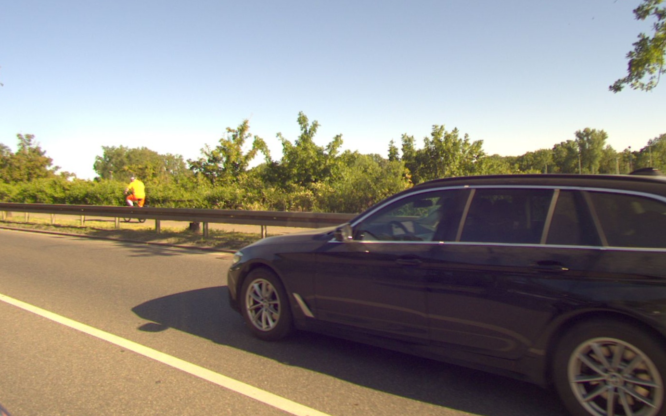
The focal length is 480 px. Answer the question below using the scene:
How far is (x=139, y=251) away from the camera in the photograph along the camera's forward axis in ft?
35.6

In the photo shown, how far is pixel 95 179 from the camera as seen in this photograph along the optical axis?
25300mm

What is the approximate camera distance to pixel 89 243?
12.4m

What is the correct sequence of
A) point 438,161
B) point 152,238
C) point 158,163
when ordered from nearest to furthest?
point 152,238
point 438,161
point 158,163

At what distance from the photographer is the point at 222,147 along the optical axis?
2066 centimetres

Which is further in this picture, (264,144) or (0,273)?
(264,144)

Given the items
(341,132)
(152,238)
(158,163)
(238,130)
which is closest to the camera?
(152,238)

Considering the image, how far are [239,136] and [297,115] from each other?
3.34 metres

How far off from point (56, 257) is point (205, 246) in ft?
9.23

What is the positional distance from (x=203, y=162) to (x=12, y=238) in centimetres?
902

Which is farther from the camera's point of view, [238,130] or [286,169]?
[238,130]

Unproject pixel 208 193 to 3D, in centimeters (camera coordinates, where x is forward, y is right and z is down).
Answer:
(1923, -483, -57)

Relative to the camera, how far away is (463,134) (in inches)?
686

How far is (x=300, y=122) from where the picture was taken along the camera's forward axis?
798 inches

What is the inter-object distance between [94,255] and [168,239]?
68.1 inches

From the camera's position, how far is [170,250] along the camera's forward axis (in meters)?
10.9

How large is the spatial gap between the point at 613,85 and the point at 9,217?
73.2 ft

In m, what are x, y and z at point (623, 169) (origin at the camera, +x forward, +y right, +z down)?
(3.10, 1.97, -0.25)

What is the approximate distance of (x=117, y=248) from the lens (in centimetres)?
1138

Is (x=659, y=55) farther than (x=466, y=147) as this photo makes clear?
No

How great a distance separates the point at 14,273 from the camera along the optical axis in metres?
8.52

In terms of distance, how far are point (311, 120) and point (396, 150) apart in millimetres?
3869

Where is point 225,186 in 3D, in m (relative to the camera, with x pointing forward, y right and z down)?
(18.75, -4.07, -0.84)
